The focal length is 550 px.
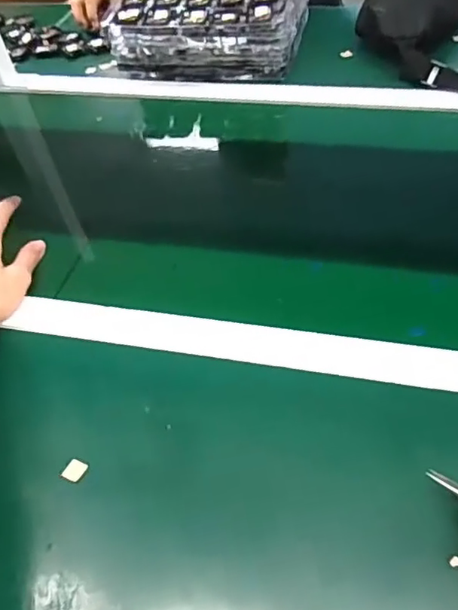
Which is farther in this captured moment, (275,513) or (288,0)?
(288,0)

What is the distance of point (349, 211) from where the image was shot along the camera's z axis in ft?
5.052

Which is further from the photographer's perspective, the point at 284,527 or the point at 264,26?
the point at 264,26

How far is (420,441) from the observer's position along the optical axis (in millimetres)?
452

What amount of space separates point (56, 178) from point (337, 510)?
0.812 m

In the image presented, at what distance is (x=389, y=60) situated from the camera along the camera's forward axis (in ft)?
2.578

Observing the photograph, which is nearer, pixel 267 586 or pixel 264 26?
pixel 267 586

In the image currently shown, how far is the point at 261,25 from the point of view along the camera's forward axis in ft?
2.512

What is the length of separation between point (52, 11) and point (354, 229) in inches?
34.93

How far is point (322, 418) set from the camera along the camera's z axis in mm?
484

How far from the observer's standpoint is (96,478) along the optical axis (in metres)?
0.444

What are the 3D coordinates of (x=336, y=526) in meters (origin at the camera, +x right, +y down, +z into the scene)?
(0.095, 0.195, 0.466)

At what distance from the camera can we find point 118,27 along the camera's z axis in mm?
815

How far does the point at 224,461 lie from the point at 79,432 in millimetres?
127

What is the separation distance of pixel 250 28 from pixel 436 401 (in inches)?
22.93

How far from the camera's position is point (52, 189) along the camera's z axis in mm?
1051

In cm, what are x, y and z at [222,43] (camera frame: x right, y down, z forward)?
(-0.7, -36.8, 78.2)

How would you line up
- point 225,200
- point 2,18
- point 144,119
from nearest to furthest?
point 144,119
point 2,18
point 225,200

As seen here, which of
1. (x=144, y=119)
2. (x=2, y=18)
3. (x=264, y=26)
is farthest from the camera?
(x=2, y=18)

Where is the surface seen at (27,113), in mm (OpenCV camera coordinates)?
(-331, -315, 934)

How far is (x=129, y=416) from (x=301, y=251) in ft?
3.900

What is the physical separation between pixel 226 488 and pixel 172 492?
4.7cm

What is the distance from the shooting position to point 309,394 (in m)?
0.489
